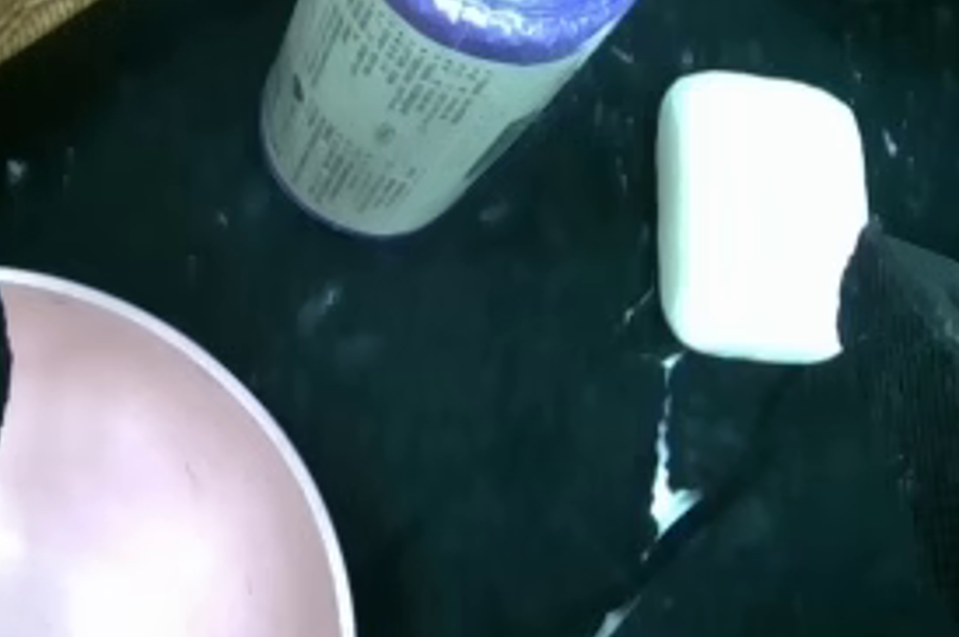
Operator: Which of the image's two halves, right or left, should you print if you want the white soap bar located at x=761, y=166 in the print?
Robot: right
Operator: Suppose the white soap bar gets bumped rightward in the photo. Does that move it toward the centre?
Robot: no
